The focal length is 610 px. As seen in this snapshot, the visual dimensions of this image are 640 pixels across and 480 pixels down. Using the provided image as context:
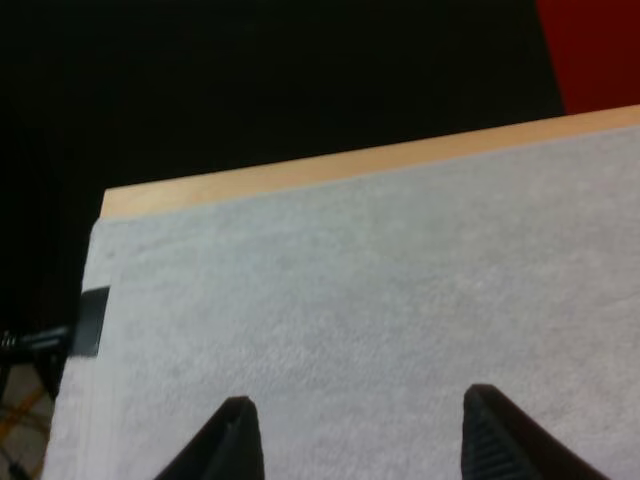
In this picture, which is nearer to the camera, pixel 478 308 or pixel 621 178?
pixel 478 308

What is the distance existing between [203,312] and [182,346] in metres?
0.036

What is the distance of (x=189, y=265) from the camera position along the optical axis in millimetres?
579

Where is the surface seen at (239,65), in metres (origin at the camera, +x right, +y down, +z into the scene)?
(-0.136, -0.272, 0.896)

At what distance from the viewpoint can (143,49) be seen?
0.868 m

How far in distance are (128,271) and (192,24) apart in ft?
1.421

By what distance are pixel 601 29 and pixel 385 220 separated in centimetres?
59.3

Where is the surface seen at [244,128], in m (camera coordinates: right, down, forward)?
(-0.133, -0.186, 0.929)

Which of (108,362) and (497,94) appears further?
(497,94)

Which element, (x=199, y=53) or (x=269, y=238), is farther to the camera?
(x=199, y=53)

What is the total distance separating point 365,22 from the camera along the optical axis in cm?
87.9

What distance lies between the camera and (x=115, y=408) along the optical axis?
487 mm

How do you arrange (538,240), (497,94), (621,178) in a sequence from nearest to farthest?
(538,240)
(621,178)
(497,94)

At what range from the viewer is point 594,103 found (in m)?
1.046

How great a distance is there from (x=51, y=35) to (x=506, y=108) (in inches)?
27.54

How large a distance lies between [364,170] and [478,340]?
0.233m

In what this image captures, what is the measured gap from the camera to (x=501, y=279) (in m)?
0.519

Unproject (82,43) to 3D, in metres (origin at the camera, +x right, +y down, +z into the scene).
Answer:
(-0.350, -0.291, 0.860)

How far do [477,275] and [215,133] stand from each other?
1.778ft

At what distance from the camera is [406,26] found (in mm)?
891

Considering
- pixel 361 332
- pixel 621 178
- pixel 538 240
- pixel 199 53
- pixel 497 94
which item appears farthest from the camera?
pixel 497 94

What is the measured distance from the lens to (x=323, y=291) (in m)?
0.536

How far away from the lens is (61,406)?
49.5 centimetres
